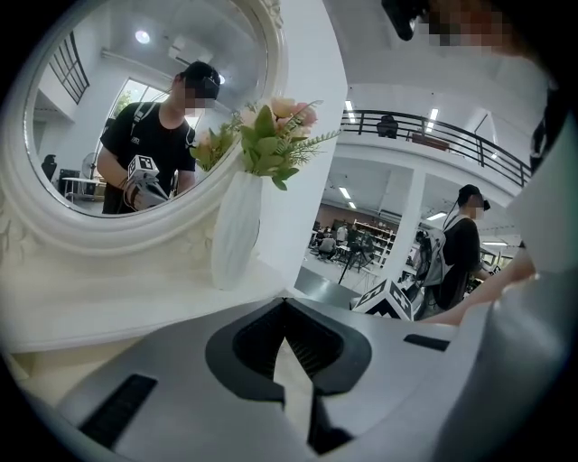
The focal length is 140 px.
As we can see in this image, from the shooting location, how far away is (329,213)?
4580mm

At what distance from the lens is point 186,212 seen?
0.663ft

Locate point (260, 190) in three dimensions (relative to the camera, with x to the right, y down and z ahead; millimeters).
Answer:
(-43, -66, 215)

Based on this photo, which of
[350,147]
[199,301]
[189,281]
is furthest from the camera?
[350,147]

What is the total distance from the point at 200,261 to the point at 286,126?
0.293 meters

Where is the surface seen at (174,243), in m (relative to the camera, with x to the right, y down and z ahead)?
(-0.200, 0.022, 0.202)

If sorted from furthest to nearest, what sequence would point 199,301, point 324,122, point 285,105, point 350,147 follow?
point 350,147, point 324,122, point 199,301, point 285,105

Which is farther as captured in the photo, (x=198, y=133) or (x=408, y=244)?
(x=408, y=244)

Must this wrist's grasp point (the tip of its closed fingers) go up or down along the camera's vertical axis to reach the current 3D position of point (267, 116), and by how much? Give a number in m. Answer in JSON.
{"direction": "up", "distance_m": 0.210}

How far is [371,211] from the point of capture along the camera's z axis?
4.016m

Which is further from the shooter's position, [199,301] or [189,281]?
[189,281]

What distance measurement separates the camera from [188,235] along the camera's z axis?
0.721ft

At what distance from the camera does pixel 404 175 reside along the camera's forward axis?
2069 millimetres

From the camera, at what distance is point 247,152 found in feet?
0.578

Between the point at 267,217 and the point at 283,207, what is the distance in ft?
0.273

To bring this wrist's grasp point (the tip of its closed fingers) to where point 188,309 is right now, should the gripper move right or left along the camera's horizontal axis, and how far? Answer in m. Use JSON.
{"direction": "left", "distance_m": 0.153}

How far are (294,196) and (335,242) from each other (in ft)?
13.109

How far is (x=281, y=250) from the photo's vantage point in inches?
22.24

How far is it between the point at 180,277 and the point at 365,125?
3.775 m

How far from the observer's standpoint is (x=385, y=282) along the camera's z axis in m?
0.171

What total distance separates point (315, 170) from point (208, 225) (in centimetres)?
54.1

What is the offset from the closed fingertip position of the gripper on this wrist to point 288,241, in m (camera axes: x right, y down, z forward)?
(-0.002, -0.007, 0.488)

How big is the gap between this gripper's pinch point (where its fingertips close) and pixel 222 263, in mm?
153

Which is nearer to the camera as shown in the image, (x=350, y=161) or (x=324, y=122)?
(x=324, y=122)

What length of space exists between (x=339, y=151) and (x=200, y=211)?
3005 mm

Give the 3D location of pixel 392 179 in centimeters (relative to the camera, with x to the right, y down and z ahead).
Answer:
(231.6, -114.6, 244.9)

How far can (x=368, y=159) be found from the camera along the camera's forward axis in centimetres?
215.3
